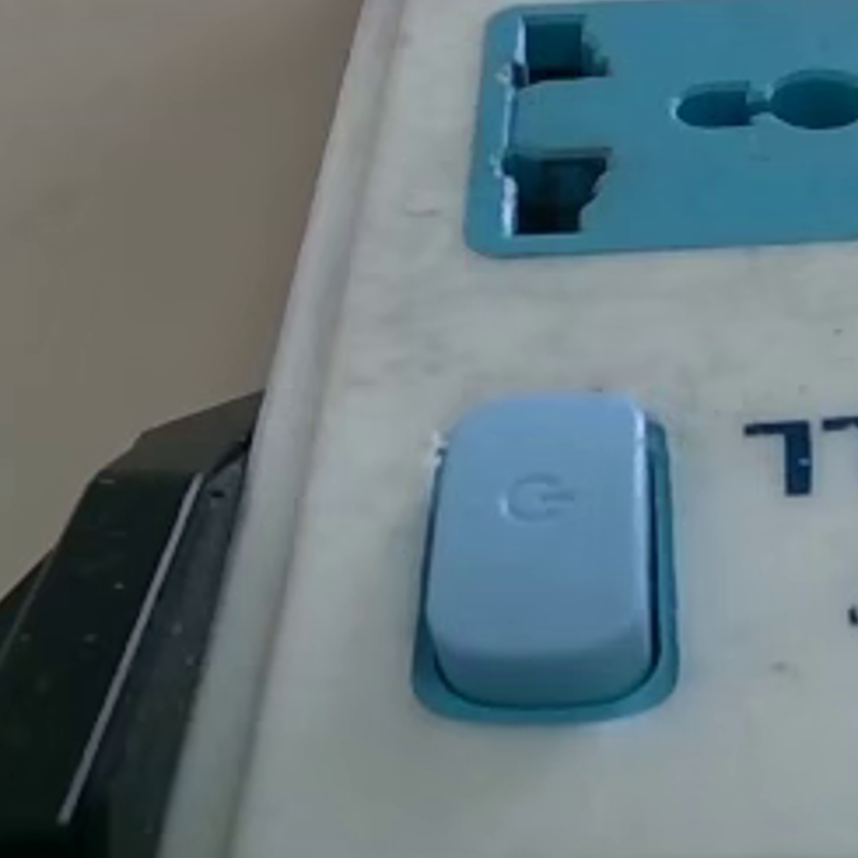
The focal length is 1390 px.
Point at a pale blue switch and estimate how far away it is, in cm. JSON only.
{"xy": [541, 558], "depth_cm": 6.4}
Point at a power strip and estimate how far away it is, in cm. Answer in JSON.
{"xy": [779, 695], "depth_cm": 6.2}
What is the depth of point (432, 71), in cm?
10.3
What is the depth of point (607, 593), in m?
0.062
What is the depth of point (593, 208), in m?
0.088
